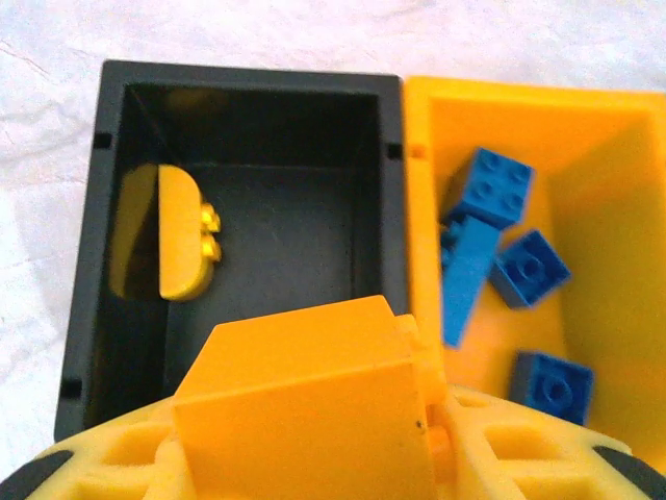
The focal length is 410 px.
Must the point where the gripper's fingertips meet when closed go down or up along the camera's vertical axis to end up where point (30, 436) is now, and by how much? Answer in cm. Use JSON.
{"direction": "down", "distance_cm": 5.7}

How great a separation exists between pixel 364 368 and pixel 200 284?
0.522 feet

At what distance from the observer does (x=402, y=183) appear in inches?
6.27

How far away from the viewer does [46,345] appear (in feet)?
0.689

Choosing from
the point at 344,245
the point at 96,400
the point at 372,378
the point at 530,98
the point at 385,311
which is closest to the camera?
the point at 372,378

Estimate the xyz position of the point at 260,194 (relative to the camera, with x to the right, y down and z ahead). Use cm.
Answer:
(-3.8, -3.2, 23.3)

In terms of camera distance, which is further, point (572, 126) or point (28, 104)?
point (28, 104)

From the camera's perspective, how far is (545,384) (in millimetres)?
202

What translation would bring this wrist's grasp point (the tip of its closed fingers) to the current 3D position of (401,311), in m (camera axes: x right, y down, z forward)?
(0.026, -0.013, 0.056)

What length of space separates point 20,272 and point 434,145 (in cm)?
22.8

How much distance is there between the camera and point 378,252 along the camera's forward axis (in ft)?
0.522

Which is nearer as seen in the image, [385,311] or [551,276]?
[385,311]

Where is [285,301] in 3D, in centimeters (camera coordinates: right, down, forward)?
(-2.2, 2.7, 22.2)

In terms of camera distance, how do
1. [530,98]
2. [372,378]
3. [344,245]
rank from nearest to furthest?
[372,378] → [530,98] → [344,245]

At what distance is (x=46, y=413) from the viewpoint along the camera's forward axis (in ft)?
0.669

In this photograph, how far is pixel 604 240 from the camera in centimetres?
20.2

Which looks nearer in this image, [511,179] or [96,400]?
[96,400]

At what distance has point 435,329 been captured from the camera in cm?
14.8

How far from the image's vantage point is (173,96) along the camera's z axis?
0.167 m

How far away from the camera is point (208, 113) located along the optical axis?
18.0cm

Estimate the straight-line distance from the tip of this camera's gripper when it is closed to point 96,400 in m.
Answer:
0.097

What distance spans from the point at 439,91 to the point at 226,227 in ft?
0.426

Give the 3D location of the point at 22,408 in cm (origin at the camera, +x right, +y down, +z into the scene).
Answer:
(-15.3, 7.9, 20.3)

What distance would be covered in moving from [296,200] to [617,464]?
195mm

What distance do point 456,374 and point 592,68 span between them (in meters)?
0.224

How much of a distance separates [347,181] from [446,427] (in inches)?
7.17

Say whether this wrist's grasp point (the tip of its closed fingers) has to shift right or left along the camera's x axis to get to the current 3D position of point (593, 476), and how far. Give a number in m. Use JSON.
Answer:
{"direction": "right", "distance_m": 0.035}
